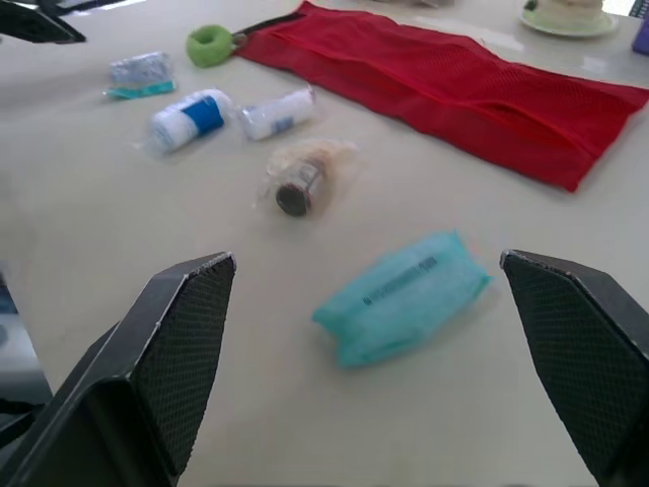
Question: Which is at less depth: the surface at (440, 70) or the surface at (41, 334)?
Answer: The surface at (41, 334) is closer to the camera.

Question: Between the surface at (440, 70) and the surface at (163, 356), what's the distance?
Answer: About 427 mm apart.

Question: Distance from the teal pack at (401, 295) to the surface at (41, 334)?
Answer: 211 mm

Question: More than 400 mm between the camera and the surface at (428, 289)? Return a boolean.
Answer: false

